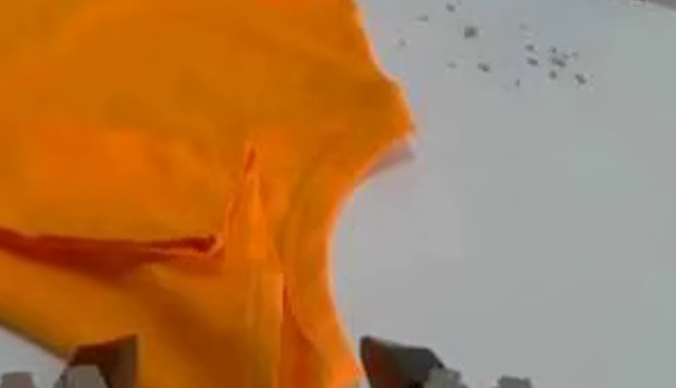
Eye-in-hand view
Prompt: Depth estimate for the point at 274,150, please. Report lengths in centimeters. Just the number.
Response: 33.6

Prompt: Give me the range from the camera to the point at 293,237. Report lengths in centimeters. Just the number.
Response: 29.6

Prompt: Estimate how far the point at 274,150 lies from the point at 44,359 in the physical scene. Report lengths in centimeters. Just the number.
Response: 14.6

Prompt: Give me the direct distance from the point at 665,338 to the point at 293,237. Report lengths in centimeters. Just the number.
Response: 15.1

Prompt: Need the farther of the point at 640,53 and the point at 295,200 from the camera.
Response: point at 640,53

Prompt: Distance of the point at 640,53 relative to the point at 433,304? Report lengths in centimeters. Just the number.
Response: 31.4

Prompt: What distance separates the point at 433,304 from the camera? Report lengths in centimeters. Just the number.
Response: 29.4

